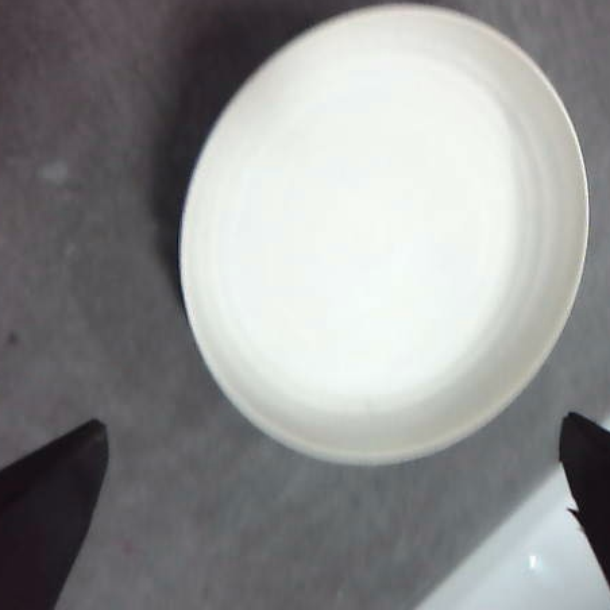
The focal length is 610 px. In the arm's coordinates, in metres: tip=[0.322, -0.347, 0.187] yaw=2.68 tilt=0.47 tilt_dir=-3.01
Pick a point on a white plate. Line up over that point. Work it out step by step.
White plate: pixel (385, 235)
Where the gripper would land: (206, 327)
Error right in the picture ≈ 0.088 m
Error up in the picture ≈ 0.036 m
Picture right, in the arm's axes = (cos(yaw), sin(yaw)) = (cos(2.68), sin(2.68)) = (-0.895, 0.445)
Picture up, in the arm's axes = (-sin(yaw), cos(yaw)) = (-0.445, -0.895)
Move = error right × picture right + error up × picture up = 0.088 × (-0.895, 0.445) + 0.036 × (-0.445, -0.895) = (-0.095, 0.007) m
Goal = tip + move = (0.322, -0.347) + (-0.095, 0.007) = (0.227, -0.340) m
Distance to move = √((-0.095)² + 0.007²) = 0.095 m
Lined up before the move (within 0.02 m)? 0.095 ≥ 0.02, so no
